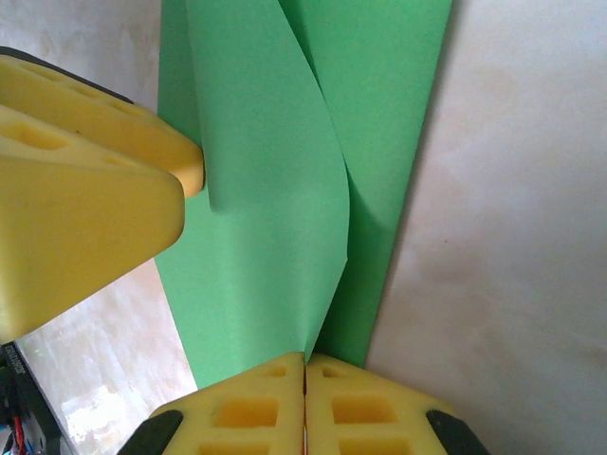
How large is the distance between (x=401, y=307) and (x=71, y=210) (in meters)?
0.065

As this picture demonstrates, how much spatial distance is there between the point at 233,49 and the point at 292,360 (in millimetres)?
76

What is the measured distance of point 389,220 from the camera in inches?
3.00

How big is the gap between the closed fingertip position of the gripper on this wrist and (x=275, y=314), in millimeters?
17

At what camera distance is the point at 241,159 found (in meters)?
0.097

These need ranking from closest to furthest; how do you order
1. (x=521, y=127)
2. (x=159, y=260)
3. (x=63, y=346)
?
1. (x=521, y=127)
2. (x=159, y=260)
3. (x=63, y=346)

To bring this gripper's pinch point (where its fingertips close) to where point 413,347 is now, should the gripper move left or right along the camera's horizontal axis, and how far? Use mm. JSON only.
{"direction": "right", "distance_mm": 22}

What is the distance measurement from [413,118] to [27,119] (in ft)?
0.244

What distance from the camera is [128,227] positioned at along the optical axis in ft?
0.240

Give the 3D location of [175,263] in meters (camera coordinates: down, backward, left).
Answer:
(0.012, -0.133, 0.046)

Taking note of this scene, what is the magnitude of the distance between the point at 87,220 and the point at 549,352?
0.271 feet

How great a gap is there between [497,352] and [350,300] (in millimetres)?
31

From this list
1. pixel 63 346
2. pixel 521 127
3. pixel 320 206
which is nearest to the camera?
pixel 521 127

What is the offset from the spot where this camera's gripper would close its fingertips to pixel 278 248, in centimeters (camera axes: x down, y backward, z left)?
(-3.1, -0.2, 0.7)

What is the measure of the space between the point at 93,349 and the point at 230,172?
0.166m

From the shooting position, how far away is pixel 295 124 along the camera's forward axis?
0.085 m

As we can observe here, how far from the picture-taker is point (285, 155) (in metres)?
0.088

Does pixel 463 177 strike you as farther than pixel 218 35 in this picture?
No

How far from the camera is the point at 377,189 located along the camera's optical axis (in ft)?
0.250

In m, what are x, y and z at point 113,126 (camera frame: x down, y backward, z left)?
(-0.030, -0.104, 0.054)

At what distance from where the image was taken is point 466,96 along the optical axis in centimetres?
6.4

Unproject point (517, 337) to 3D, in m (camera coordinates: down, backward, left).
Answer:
(0.019, -0.064, -0.037)

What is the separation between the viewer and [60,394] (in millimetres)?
269

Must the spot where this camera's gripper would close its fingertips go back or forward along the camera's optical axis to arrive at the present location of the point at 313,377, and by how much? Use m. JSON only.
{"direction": "back", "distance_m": 0.017}

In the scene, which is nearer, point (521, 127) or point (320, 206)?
point (521, 127)

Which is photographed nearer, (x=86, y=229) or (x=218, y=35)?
(x=86, y=229)

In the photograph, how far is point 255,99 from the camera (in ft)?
0.298
